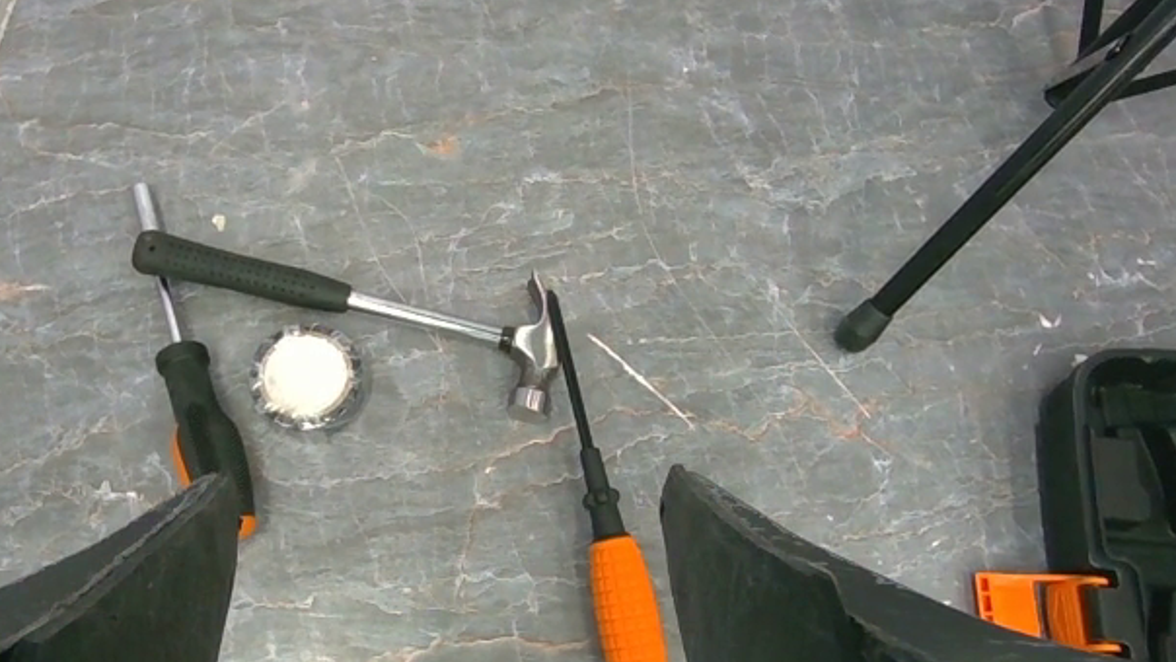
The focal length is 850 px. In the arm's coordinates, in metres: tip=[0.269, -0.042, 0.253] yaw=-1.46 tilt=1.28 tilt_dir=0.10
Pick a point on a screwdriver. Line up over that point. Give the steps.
Screwdriver: pixel (205, 446)
Where the gripper would land: (438, 643)
Error right in the image ≈ -0.102 m
Error up in the image ≈ 0.079 m
Image right, in the arm's axes = (cos(yaw), sin(yaw)) = (cos(-1.46), sin(-1.46)) = (0.111, -0.994)
Image up, in the arm's axes = (-sin(yaw), cos(yaw)) = (0.994, 0.111)
Move = error right × image right + error up × image up = -0.102 × (0.111, -0.994) + 0.079 × (0.994, 0.111) = (0.067, 0.110) m
Goal = tip + move = (0.269, -0.042) + (0.067, 0.110) = (0.336, 0.068) m
Length of the move = √(0.067² + 0.110²) = 0.129 m
Already lined up (within 0.02 m)? 0.129 ≥ 0.02, so no
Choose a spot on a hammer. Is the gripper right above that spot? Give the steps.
Hammer: pixel (178, 259)
Where the gripper would land: (438, 643)
Error right in the image ≈ -0.127 m
Error up in the image ≈ 0.174 m
Image right, in the arm's axes = (cos(yaw), sin(yaw)) = (cos(-1.46), sin(-1.46)) = (0.111, -0.994)
Image up, in the arm's axes = (-sin(yaw), cos(yaw)) = (0.994, 0.111)
Move = error right × image right + error up × image up = -0.127 × (0.111, -0.994) + 0.174 × (0.994, 0.111) = (0.159, 0.146) m
Goal = tip + move = (0.269, -0.042) + (0.159, 0.146) = (0.428, 0.104) m
Length of the move = √(0.159² + 0.146²) = 0.216 m
Lined up (within 0.02 m)? 0.216 ≥ 0.02, so no
